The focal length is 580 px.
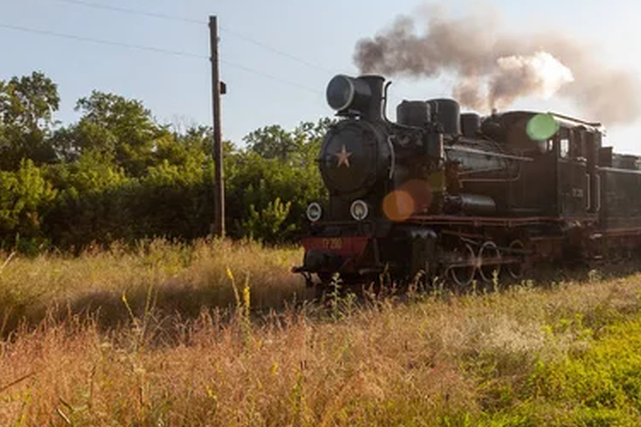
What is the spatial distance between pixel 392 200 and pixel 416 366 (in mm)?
4989

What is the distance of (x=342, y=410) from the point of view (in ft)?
10.9

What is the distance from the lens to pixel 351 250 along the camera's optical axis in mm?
9494

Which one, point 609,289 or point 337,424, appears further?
point 609,289

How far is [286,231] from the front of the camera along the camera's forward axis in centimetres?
1965

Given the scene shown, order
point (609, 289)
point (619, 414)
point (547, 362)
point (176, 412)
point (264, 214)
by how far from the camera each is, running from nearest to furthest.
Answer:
point (176, 412)
point (619, 414)
point (547, 362)
point (609, 289)
point (264, 214)

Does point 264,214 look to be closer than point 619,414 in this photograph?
No

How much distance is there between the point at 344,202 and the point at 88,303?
453cm

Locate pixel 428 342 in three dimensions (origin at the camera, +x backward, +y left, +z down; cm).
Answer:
(-552, -104, 124)

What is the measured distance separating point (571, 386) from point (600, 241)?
10.5 metres

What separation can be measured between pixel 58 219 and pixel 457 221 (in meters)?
19.0

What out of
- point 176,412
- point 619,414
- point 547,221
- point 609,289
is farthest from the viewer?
point 547,221

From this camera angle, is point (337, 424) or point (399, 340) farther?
point (399, 340)

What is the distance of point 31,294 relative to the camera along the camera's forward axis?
8.56 m

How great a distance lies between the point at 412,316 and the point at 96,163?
79.4ft

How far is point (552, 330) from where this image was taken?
6.33 m

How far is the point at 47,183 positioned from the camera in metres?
24.4

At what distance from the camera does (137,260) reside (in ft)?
45.6

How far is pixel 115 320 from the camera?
8.54 m

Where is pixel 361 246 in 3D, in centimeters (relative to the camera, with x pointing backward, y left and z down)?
(-937, -68, 54)

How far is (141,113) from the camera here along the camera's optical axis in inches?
1630

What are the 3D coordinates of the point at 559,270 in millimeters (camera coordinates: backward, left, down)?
(-13195, -5614, 1344)

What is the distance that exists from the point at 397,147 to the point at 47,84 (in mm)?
44326
